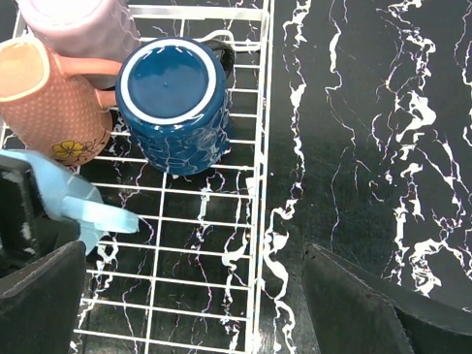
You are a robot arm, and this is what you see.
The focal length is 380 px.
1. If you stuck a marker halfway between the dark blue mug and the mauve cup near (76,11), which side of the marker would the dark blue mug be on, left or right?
right
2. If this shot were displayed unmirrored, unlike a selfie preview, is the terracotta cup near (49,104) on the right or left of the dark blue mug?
left
